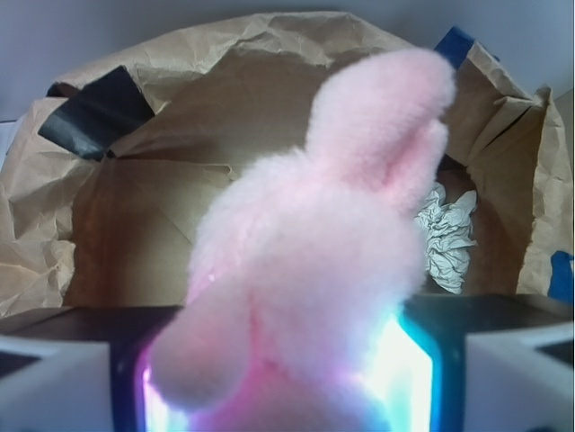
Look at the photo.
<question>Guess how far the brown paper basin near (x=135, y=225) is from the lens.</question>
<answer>19.8cm</answer>
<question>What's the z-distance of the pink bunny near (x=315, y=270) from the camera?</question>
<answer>6.4cm</answer>
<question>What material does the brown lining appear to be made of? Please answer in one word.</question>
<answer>Paper</answer>
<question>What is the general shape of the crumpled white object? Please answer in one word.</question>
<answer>Round</answer>
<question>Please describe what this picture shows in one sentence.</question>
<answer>A fluffy pink stuffed toy is held by a gripper with glowing lights, above a crumpled brown paper lining fixed with pieces of tape, with a crumpled white object lying inside.</answer>
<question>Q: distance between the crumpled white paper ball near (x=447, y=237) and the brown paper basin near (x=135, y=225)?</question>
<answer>20.3cm</answer>
